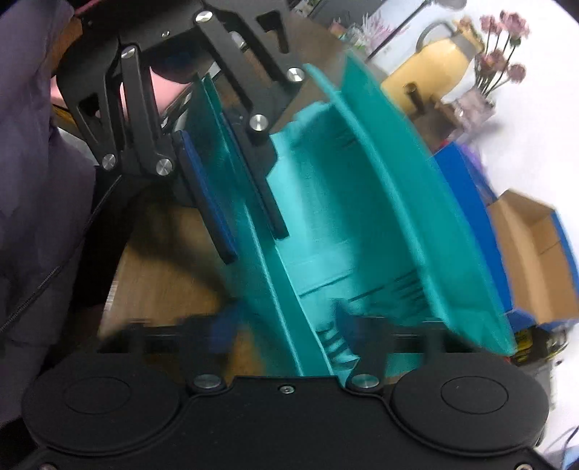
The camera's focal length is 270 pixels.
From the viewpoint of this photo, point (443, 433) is 3.5cm away.
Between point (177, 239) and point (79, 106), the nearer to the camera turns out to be point (79, 106).
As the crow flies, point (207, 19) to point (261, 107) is 5.2cm.
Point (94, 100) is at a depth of 9.5cm.
